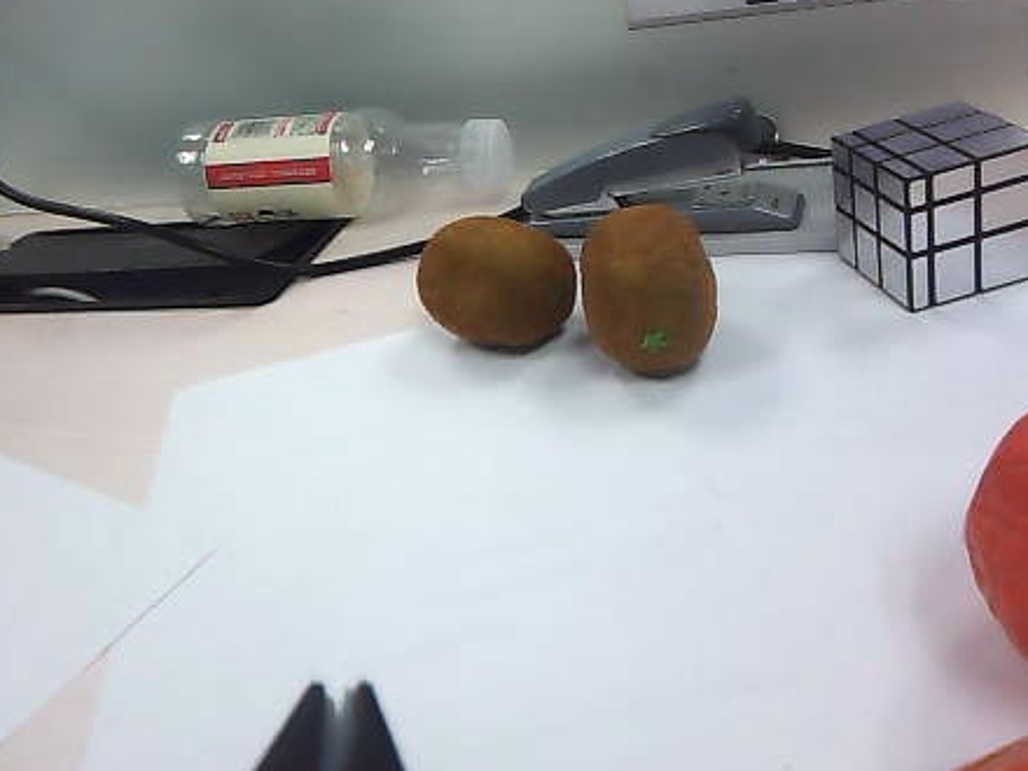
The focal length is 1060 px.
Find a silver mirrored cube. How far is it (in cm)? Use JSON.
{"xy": [938, 202], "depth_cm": 39.9}
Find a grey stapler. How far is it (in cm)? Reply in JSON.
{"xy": [669, 169], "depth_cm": 50.9}
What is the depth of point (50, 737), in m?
0.328
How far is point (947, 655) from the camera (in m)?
0.278
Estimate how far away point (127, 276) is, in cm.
62.4
